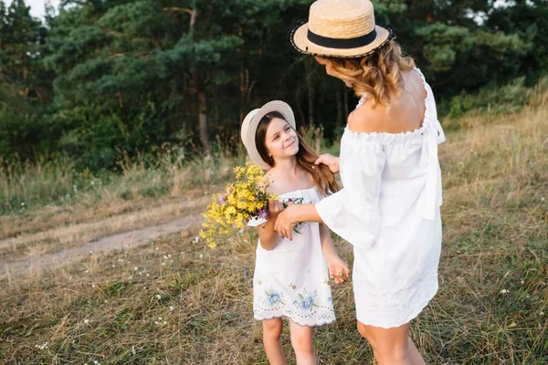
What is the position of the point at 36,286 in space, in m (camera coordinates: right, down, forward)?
(-1.94, 0.85, 4.02)

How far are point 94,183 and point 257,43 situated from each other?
10.8m

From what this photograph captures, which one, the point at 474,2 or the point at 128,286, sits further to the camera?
the point at 474,2

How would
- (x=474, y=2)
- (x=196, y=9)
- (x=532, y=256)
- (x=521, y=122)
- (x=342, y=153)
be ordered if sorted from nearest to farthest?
(x=342, y=153) < (x=532, y=256) < (x=521, y=122) < (x=196, y=9) < (x=474, y=2)

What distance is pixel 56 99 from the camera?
56.6 ft

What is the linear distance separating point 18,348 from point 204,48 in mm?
10241

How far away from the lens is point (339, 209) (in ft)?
5.92

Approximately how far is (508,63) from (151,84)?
493 inches

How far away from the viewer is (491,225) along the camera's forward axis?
14.0 ft

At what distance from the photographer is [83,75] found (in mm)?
13109

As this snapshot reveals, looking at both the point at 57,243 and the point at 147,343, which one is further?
the point at 57,243

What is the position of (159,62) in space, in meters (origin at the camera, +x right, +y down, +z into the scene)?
(-2.86, -3.00, 12.30)

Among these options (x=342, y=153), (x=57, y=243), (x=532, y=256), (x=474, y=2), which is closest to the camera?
(x=342, y=153)

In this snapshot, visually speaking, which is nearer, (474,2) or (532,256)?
(532,256)

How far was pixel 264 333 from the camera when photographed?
2559mm

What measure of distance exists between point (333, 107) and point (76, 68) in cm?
1104

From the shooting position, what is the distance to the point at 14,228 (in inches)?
238

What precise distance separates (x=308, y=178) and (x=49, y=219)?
5033 millimetres

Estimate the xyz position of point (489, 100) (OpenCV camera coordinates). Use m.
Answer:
(6.57, -2.50, 15.07)

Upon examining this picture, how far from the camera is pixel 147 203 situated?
6848 millimetres

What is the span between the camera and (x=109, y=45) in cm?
1416

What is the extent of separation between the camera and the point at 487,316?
307 cm

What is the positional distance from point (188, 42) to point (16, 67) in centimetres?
1383
